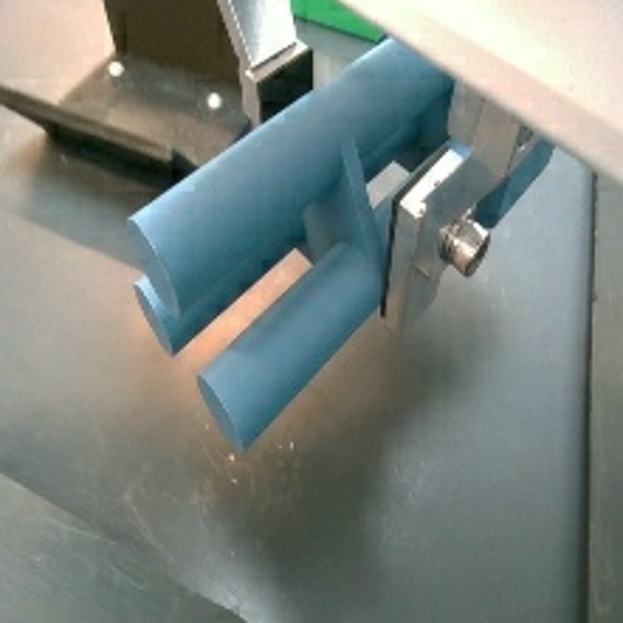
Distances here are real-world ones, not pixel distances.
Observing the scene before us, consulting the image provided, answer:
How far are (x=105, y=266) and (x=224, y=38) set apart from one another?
134mm

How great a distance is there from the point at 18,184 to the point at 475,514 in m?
0.275

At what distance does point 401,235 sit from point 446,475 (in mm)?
90

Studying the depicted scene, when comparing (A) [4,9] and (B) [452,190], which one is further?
(A) [4,9]

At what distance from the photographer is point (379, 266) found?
0.433ft

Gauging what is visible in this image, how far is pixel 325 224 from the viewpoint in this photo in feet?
0.446

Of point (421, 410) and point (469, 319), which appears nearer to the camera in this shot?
point (421, 410)

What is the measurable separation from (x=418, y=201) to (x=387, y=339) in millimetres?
100

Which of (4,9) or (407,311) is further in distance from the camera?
(4,9)

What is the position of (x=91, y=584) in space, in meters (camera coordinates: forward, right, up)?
(0.131, -0.066, -0.062)

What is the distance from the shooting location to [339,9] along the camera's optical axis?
34.6 centimetres

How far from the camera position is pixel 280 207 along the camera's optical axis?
11.7cm

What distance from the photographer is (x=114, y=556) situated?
0.466 feet

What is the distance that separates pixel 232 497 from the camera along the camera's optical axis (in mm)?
168

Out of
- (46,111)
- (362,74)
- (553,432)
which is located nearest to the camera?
(362,74)

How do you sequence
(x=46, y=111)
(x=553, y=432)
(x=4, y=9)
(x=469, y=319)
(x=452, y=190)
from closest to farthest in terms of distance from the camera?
(x=452, y=190), (x=553, y=432), (x=469, y=319), (x=46, y=111), (x=4, y=9)

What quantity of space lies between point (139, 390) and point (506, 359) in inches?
6.45

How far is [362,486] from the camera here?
0.169m

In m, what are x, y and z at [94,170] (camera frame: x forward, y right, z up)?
(0.265, -0.129, 0.063)

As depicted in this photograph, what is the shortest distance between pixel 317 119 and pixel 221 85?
0.659ft

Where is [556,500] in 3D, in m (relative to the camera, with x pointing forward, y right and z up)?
(0.166, 0.095, -0.055)

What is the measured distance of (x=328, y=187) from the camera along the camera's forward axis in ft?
0.415

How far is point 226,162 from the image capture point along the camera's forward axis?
0.370ft
